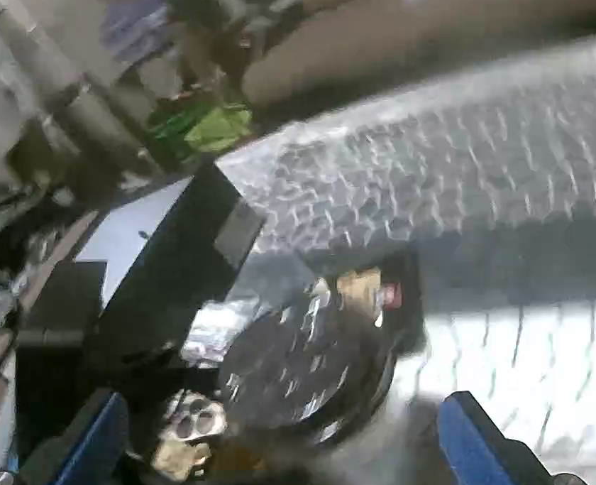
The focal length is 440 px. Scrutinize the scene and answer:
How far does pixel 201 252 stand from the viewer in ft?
1.592

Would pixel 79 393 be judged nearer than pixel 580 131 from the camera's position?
Yes

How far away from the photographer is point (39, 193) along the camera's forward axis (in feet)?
3.915

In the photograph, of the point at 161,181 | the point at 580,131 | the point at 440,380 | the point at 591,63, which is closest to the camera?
the point at 440,380

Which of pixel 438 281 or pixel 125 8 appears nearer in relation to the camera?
pixel 438 281

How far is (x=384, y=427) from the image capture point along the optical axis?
0.910 feet

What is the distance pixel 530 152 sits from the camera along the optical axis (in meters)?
0.386

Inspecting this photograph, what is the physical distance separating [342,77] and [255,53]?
42.1 centimetres

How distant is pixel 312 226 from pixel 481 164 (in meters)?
0.206

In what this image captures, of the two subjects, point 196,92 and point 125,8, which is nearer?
point 196,92

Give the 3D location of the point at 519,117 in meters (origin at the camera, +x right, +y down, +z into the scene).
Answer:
(0.248, -0.143, 0.432)

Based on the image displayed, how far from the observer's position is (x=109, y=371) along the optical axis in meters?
0.239

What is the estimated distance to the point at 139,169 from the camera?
1.670 metres

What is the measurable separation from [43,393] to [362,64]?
115.1cm

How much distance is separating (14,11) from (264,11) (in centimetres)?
99.5

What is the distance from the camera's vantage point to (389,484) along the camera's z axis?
0.800 feet

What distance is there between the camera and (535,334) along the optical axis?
26.0 cm

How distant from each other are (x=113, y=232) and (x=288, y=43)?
1.029 metres

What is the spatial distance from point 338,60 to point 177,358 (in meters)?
1.075

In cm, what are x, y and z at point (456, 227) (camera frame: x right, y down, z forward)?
(14.3, -1.5, 37.6)

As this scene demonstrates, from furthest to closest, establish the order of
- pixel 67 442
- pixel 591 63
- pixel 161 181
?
pixel 161 181 > pixel 591 63 > pixel 67 442

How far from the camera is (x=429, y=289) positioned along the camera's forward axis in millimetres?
345

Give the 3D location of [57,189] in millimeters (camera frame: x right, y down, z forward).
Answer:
(-742, -173, 1203)
